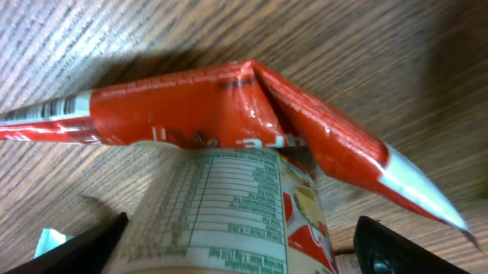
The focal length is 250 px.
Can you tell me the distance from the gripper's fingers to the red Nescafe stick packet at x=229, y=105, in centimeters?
5
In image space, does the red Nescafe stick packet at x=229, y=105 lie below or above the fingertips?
above
